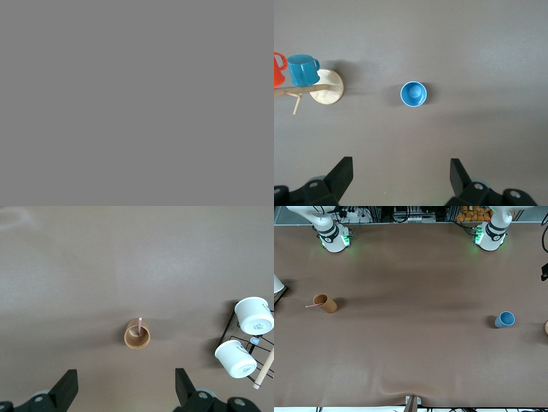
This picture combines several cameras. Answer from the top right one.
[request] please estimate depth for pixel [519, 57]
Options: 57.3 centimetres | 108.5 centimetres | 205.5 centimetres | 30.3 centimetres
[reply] 57.3 centimetres
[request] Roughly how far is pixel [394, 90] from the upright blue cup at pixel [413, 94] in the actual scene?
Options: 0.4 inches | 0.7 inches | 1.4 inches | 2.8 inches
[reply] 2.8 inches
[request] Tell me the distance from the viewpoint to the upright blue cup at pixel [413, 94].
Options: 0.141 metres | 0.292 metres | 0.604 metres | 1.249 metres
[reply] 0.604 metres
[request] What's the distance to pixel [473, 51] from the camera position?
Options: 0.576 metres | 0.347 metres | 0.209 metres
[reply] 0.576 metres
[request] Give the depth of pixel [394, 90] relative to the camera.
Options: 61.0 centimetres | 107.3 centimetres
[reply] 61.0 centimetres
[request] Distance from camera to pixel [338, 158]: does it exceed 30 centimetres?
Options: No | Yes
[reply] Yes
